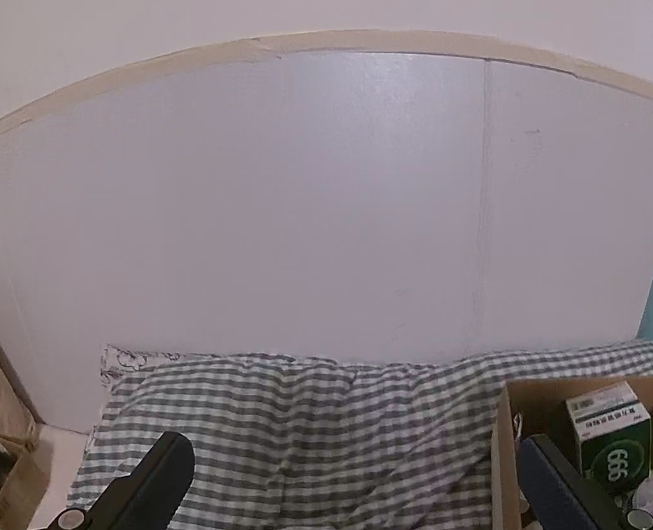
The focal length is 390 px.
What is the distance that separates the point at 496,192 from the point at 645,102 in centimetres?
28.3

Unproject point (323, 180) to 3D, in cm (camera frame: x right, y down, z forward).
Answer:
(-0.4, -10.1, 46.2)

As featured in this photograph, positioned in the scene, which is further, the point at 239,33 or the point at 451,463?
the point at 239,33

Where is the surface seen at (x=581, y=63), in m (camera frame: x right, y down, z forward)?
(0.317, -0.278, 0.380)

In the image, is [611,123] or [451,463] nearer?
[451,463]

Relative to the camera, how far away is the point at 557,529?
0.217 feet

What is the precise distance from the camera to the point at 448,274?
492 millimetres

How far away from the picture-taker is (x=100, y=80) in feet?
1.374

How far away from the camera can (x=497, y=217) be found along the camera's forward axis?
1.517 feet

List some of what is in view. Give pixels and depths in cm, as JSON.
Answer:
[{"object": "carton", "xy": [612, 440], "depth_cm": 24.9}, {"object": "bare cloth", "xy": [306, 462], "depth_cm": 39.7}]

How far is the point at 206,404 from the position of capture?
42.9cm

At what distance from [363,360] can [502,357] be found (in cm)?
19.4

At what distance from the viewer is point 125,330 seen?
0.546 m

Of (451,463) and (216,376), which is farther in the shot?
(216,376)

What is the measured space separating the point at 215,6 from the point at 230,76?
10.1cm

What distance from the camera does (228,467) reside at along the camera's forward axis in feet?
1.233

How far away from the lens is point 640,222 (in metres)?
0.442

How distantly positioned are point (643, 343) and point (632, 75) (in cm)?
41.4
